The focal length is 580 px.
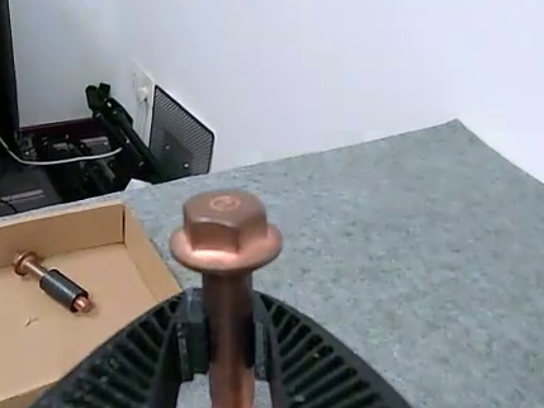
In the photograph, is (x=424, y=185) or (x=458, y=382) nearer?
(x=458, y=382)

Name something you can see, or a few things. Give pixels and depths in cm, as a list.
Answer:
- upright bolt (226, 240): 11.3 cm

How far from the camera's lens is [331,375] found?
0.10 meters

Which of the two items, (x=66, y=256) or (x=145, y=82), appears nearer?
(x=66, y=256)

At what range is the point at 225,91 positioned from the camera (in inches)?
43.05

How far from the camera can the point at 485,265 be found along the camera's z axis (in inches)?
21.00

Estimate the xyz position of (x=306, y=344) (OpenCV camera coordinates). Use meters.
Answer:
(0.006, 0.027, 0.110)

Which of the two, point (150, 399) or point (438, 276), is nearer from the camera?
point (150, 399)

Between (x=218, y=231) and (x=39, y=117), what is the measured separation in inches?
60.42

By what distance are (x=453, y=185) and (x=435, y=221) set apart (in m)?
0.08

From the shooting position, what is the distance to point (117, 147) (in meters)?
1.50

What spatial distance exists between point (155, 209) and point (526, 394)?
0.34m

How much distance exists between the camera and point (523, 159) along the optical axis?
0.65m

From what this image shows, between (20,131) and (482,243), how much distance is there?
1.31 meters

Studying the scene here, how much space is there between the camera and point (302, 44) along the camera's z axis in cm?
87.6

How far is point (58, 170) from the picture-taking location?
1569mm

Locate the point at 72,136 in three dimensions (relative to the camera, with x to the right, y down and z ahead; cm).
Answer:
(-55.0, -18.8, 157.2)

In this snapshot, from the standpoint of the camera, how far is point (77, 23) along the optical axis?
141.8 centimetres
